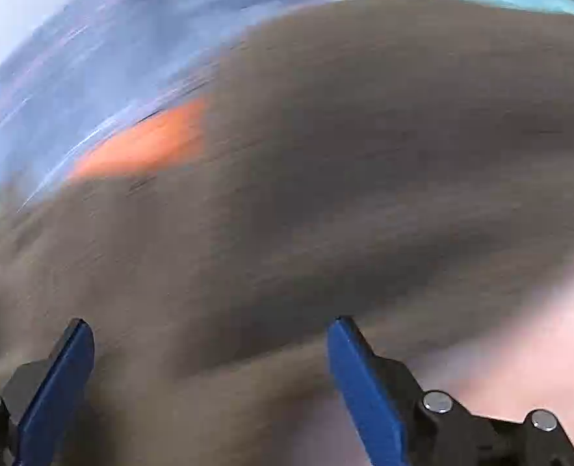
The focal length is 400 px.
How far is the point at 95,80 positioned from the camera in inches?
34.34

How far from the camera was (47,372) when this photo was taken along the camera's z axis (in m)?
0.079

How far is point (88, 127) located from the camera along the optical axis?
0.887 m

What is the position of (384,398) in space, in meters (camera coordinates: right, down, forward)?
(0.023, 0.036, 0.083)

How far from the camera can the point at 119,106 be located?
882 mm

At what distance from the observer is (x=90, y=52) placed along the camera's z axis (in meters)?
0.860

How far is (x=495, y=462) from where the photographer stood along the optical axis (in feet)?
0.218

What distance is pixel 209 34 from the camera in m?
0.859

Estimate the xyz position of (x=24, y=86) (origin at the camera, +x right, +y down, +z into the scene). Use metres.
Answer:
(-0.697, -0.402, 0.864)

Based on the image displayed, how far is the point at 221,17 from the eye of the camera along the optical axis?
2.799ft

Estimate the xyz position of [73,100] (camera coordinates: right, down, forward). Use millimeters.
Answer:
(-535, -342, 877)

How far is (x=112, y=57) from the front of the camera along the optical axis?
86.5cm
